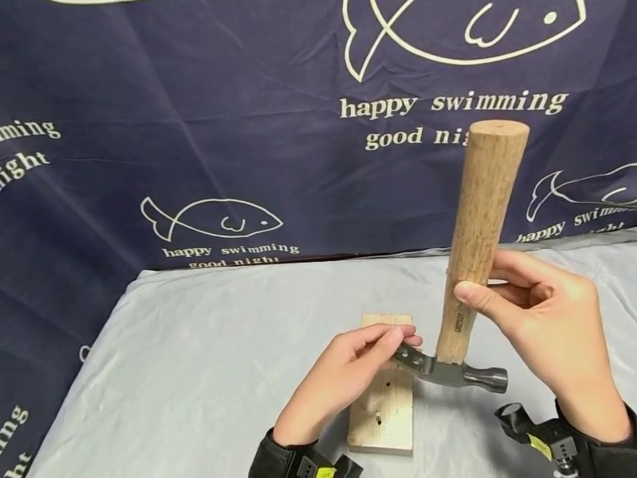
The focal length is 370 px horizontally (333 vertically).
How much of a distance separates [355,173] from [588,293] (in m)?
0.352

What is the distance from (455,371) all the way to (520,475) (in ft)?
0.564

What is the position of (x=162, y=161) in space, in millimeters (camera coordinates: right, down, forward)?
(-214, -118, 551)

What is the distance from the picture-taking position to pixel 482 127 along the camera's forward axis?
0.213 meters

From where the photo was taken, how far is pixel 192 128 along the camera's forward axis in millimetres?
497

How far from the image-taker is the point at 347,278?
672 millimetres

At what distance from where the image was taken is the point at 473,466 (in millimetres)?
418

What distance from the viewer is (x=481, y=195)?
0.774 ft

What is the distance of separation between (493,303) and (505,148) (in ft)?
0.442

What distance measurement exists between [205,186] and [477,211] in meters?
0.435

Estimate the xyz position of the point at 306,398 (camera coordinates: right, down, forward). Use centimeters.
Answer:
(-1.2, 17.3, 36.0)

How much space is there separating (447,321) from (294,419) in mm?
178

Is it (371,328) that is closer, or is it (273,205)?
(371,328)

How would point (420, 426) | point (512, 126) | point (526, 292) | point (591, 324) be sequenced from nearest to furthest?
point (512, 126) → point (591, 324) → point (526, 292) → point (420, 426)

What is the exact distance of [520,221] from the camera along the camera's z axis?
578mm

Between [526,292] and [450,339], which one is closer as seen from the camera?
[526,292]

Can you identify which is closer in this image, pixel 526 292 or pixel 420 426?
pixel 526 292

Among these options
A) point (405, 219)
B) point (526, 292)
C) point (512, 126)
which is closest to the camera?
point (512, 126)

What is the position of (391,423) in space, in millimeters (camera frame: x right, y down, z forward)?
(89, 251, 440)

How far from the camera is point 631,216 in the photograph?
23.74 inches

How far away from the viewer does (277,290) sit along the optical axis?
68.2cm

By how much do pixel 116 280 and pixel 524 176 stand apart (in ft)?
2.405

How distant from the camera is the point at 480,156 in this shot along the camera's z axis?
22.0 cm
